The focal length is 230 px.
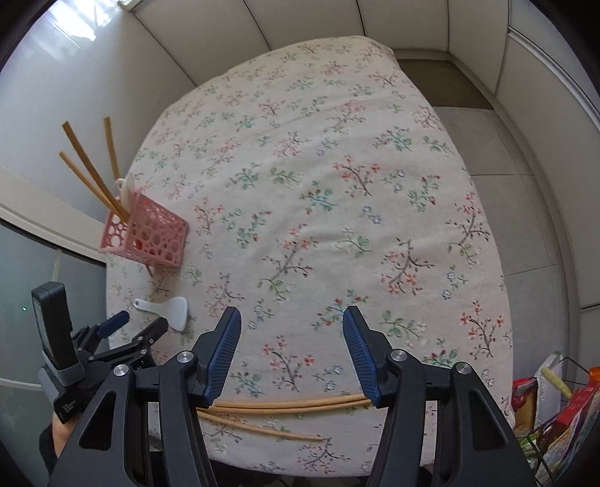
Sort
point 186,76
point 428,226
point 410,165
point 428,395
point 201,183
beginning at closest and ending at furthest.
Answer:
1. point 428,395
2. point 428,226
3. point 410,165
4. point 201,183
5. point 186,76

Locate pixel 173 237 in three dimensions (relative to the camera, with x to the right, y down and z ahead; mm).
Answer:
(-160, -21, 278)

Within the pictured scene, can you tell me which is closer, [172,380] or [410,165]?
[172,380]

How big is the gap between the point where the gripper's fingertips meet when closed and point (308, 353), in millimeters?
103

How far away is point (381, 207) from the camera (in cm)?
22.7

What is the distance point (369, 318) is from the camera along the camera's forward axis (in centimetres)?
20.2

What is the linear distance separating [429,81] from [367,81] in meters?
0.69

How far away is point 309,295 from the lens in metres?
0.23

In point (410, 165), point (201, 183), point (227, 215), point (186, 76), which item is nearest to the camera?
point (410, 165)

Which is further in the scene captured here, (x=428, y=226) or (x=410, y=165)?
(x=410, y=165)

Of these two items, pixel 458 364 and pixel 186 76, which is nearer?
pixel 458 364

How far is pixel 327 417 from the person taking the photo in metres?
0.18

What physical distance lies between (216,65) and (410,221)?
106.2 cm

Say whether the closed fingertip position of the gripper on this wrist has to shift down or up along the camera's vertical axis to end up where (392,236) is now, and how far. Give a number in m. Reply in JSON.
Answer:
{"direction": "up", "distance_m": 0.054}

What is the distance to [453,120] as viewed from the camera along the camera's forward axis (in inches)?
21.57

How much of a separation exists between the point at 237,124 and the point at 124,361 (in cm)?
38.4

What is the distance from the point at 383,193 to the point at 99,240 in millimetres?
512

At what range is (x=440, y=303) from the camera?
18.2 centimetres

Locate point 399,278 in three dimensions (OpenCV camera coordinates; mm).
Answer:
(102, 24, 202)

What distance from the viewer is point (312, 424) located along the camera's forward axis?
0.612ft

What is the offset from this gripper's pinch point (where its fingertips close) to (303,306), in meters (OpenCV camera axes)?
(0.010, 0.017, 0.096)

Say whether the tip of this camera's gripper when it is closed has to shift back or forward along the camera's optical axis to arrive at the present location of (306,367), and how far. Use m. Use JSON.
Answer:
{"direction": "forward", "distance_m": 0.078}

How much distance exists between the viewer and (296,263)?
0.24m

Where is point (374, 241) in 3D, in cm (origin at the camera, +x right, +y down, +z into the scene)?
(8.2, -1.2, 22.1)

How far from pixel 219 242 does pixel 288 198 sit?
0.336ft

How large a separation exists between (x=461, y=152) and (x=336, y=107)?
51.2cm

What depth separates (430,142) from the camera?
0.736 feet
